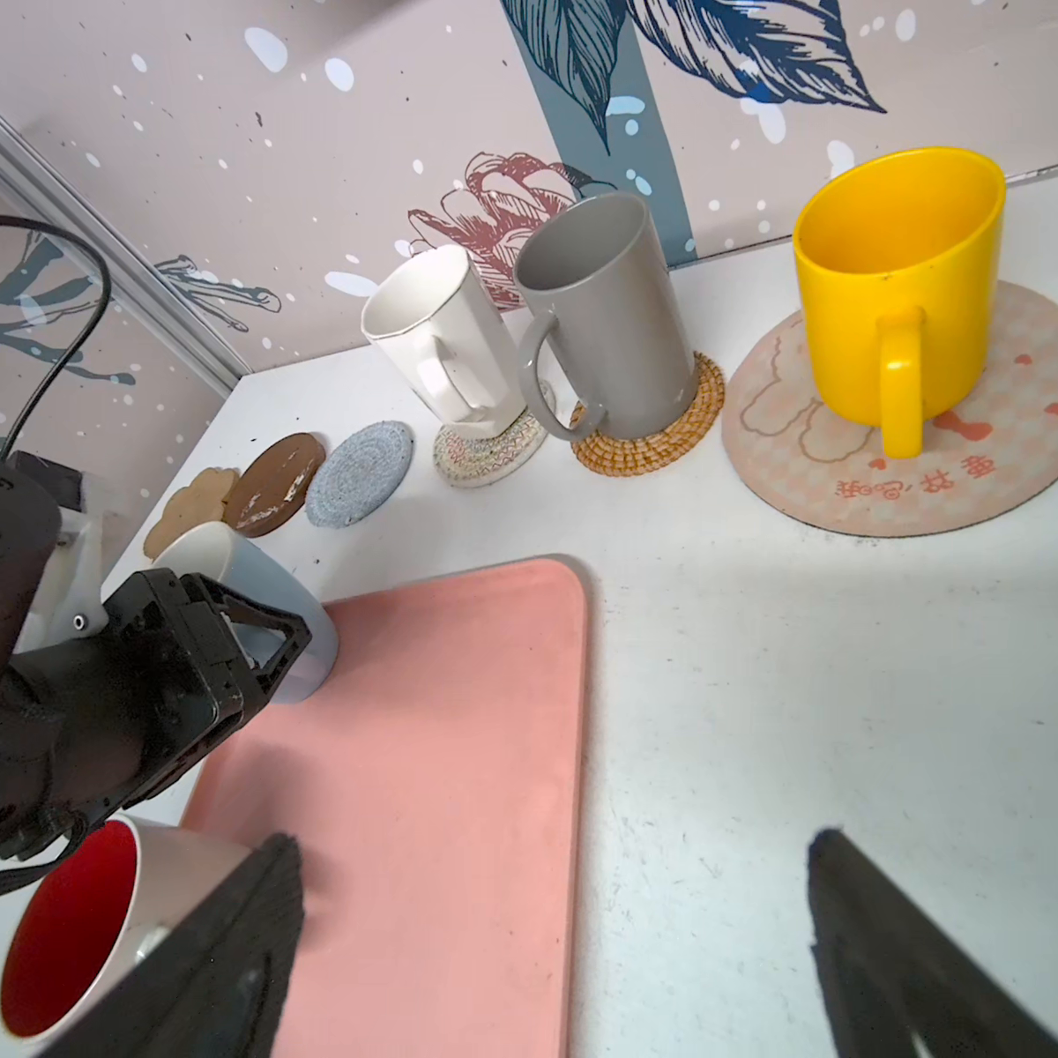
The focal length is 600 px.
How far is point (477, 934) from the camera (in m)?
0.27
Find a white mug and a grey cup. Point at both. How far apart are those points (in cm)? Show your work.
White mug: at (453, 365), depth ≈ 38.6 cm
Grey cup: at (594, 284), depth ≈ 30.0 cm
Gap in the image plane ≈ 8.7 cm
Depth gap = 38.6 - 30.0 = 8.6 cm
Total distance = √(gap in the image plane² + depth gap²) = √(8.7² + 8.6²) = 12.2 cm
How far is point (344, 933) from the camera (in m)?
0.29
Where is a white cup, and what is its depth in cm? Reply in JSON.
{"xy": [165, 872], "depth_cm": 27.2}
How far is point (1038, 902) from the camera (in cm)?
19.8
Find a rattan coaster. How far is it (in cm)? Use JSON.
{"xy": [612, 457], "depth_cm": 39.0}
